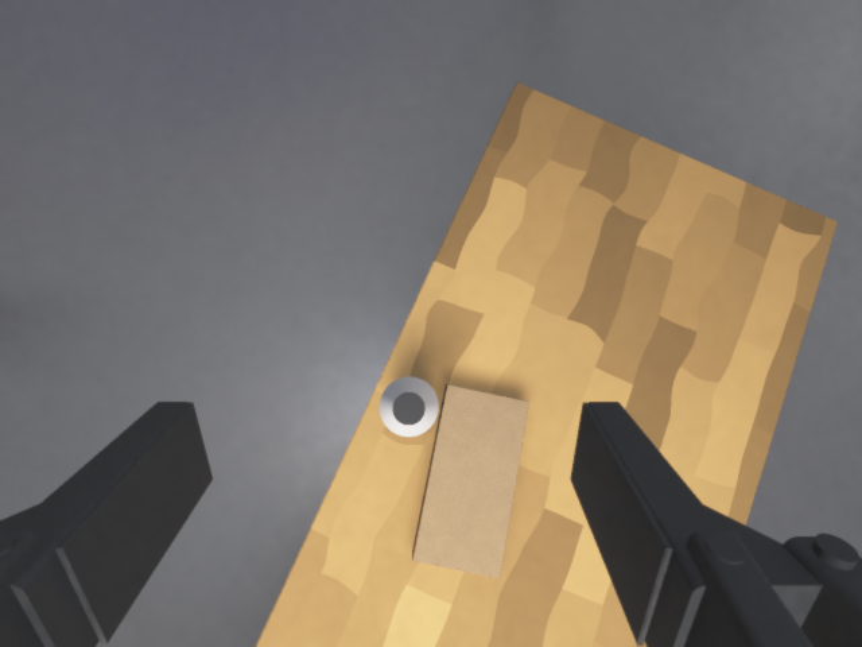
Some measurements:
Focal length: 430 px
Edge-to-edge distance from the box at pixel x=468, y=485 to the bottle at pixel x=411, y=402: 0.4 inches
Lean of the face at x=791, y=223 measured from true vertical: 90°
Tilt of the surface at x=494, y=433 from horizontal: 0°
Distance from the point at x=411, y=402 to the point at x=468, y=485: 7.3 inches
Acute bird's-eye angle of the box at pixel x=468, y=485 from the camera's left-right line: 78°
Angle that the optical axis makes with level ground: 81°
